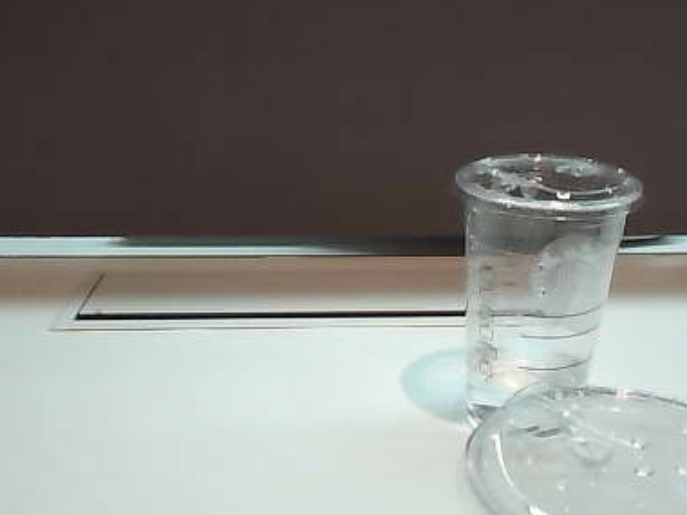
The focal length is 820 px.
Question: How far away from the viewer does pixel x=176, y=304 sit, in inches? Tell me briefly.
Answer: Estimated at 25 in.

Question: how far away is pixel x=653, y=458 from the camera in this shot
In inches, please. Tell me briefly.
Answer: Looks like 9 in.

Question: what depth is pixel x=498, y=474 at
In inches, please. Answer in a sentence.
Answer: The camera is 8 in from pixel x=498, y=474.

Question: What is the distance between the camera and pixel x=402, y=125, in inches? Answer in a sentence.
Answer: The camera is 27 in from pixel x=402, y=125.

